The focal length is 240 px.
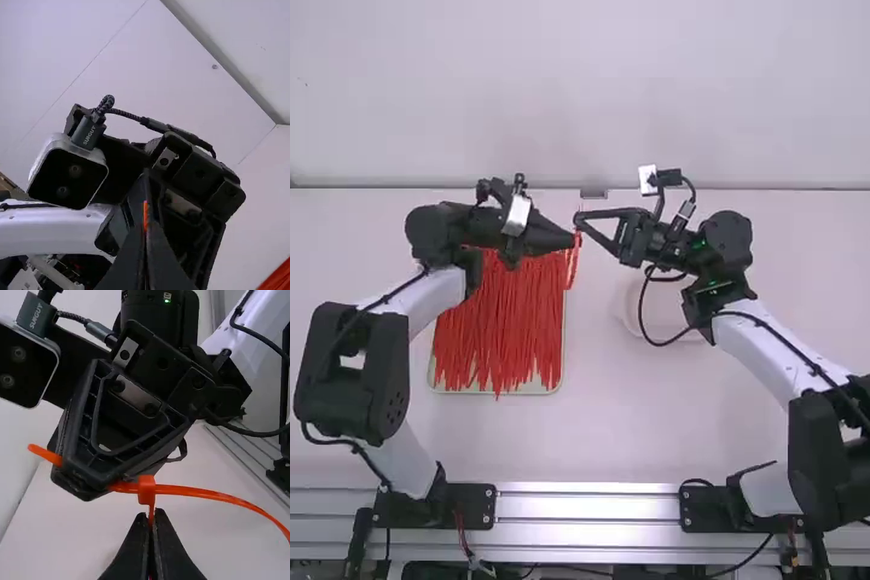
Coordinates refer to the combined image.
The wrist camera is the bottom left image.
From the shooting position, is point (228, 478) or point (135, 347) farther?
point (228, 478)

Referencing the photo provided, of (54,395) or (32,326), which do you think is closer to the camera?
(32,326)

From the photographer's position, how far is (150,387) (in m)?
0.15

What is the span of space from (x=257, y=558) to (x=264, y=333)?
0.38 metres

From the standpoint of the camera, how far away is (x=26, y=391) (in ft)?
0.49

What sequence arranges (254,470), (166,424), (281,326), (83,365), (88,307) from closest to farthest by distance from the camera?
(166,424)
(83,365)
(281,326)
(254,470)
(88,307)

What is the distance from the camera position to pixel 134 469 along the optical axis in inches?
3.95

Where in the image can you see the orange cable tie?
[216, 497]

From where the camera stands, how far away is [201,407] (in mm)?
145

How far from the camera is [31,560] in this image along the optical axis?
517mm

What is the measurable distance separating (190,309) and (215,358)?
0.06 m

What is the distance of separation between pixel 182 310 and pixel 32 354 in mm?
136

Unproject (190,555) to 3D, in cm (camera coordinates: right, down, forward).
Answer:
(8.8, 23.2, 44.8)

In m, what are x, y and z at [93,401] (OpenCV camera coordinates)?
(-0.024, -0.015, 0.110)

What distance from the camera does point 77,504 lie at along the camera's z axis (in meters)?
0.66

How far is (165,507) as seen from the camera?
58.0cm

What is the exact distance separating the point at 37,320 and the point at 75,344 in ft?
0.09

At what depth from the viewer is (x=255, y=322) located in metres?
0.25
